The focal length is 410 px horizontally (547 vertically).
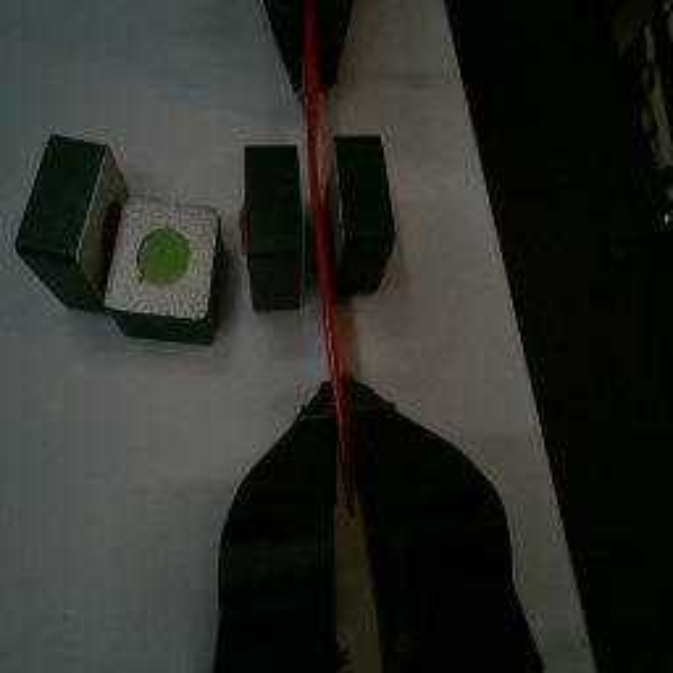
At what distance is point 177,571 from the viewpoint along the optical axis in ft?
0.48

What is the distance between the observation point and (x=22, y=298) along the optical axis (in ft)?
0.51

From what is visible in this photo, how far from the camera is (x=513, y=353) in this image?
7.16 inches

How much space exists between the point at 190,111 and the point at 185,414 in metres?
0.10

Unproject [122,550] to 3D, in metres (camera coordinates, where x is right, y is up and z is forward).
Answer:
(-0.076, -0.056, 0.144)

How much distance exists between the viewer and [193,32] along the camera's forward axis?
194 mm

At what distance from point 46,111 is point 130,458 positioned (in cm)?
11.9

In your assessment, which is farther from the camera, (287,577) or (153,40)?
(153,40)

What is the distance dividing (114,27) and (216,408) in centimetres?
14.3

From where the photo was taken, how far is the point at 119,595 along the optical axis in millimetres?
141

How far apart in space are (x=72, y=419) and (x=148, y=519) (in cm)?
4.0

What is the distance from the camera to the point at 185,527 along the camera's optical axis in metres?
0.15

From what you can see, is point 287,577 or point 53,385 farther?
point 53,385

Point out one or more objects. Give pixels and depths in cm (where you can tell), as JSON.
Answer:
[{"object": "white board", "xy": [132, 474], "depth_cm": 15.0}, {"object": "sushi roll", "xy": [272, 224]}, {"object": "thin red blade", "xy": [322, 237]}]

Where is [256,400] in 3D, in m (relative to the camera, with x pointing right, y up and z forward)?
(-0.032, -0.018, 0.162)

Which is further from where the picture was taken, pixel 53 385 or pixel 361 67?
pixel 361 67

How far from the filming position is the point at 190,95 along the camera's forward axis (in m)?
0.19

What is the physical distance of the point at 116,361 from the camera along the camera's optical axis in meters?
0.16
